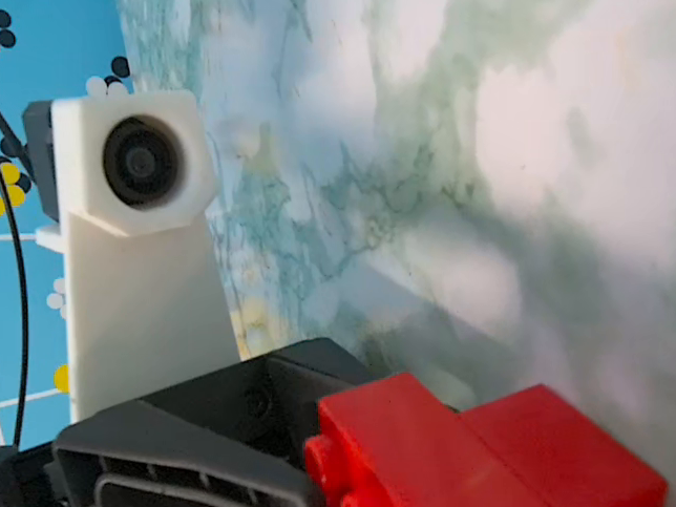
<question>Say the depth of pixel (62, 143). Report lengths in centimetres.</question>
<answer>About 18.7 cm from the camera.</answer>
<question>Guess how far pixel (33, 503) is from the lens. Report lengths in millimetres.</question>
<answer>It's 174 mm away.</answer>
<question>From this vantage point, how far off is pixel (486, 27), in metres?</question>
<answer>Maybe 0.126 m.</answer>
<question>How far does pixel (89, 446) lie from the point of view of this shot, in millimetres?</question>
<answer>Depth: 155 mm.</answer>
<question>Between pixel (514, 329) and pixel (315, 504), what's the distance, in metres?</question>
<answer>0.047 m or so.</answer>
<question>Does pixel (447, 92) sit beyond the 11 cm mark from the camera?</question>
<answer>yes</answer>
